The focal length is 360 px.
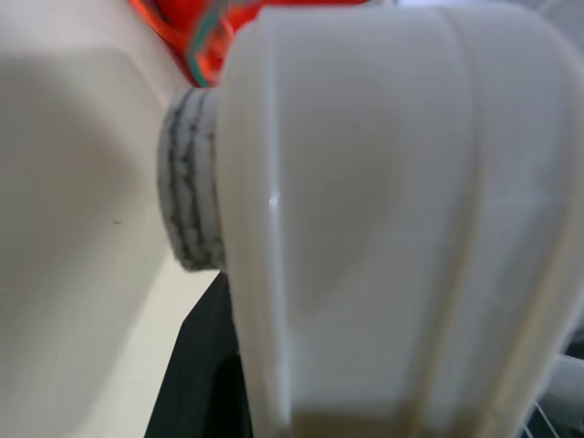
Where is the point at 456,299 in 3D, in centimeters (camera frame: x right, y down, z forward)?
(2.7, 1.3, 6.0)

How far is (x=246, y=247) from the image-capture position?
0.187ft

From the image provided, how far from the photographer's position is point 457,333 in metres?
0.06

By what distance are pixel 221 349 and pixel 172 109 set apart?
0.138ft

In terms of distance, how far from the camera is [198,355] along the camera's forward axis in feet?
0.21

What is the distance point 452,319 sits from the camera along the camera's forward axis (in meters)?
0.06

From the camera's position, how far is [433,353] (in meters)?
0.06

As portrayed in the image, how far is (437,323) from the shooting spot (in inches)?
2.41

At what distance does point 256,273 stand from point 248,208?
0.035 feet

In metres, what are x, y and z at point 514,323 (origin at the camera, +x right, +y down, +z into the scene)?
(0.038, 0.018, 0.061)

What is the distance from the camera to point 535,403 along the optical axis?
6.5cm

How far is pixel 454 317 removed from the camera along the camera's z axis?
0.199ft

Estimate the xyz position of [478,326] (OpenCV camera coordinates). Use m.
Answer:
(0.032, 0.018, 0.061)

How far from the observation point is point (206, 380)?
0.06 m
